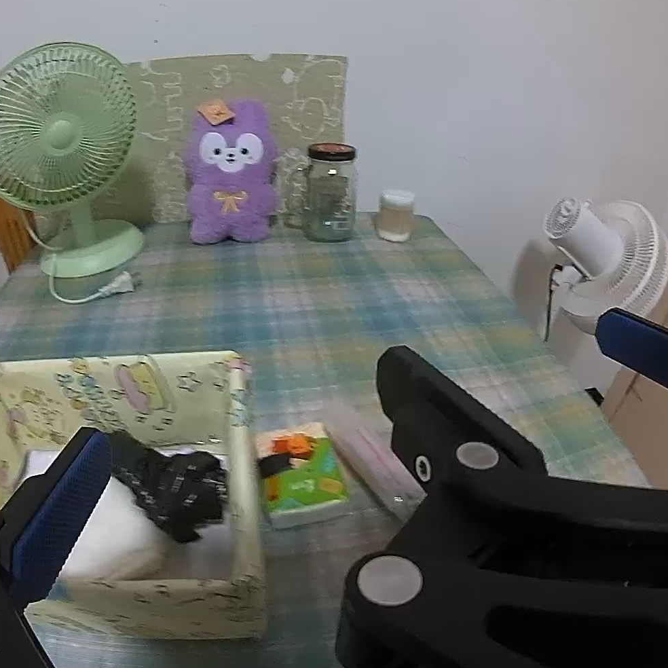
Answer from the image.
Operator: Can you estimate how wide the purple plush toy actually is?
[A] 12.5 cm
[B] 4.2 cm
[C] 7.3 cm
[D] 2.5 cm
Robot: A
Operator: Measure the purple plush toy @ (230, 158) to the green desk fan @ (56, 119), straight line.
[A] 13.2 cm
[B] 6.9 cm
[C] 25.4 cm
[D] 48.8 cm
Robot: C
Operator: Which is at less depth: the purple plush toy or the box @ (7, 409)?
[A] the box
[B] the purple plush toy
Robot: A
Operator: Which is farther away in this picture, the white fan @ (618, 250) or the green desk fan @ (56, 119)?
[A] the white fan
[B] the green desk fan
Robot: A
